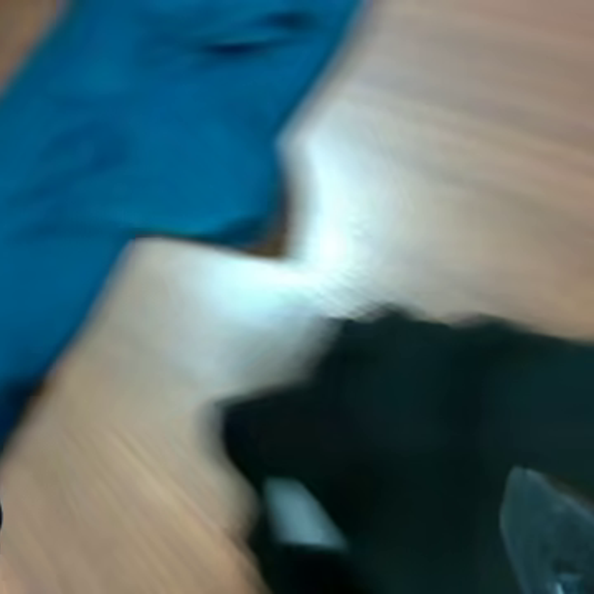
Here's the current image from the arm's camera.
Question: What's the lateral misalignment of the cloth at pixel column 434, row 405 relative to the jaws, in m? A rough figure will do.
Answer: Something like 0.09 metres right.

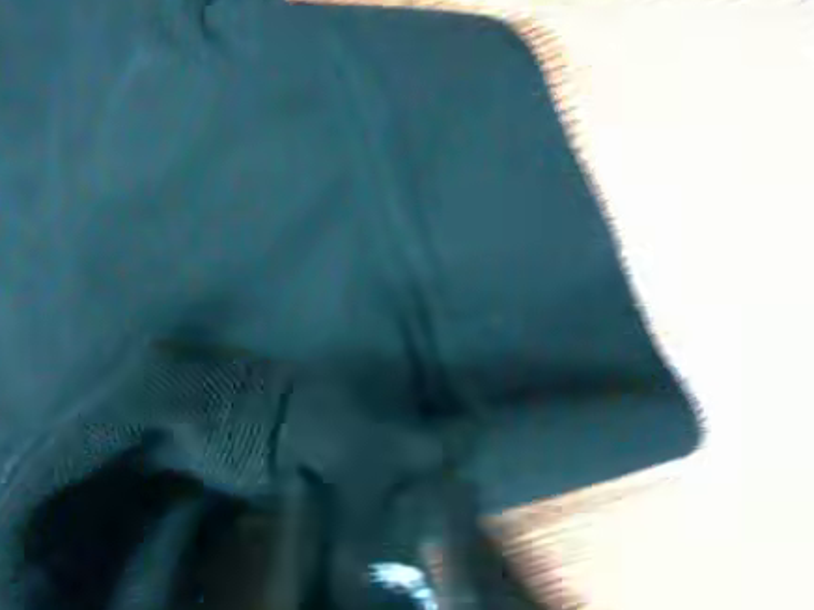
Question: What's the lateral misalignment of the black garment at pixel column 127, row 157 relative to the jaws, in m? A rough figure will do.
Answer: Something like 0.08 metres left.

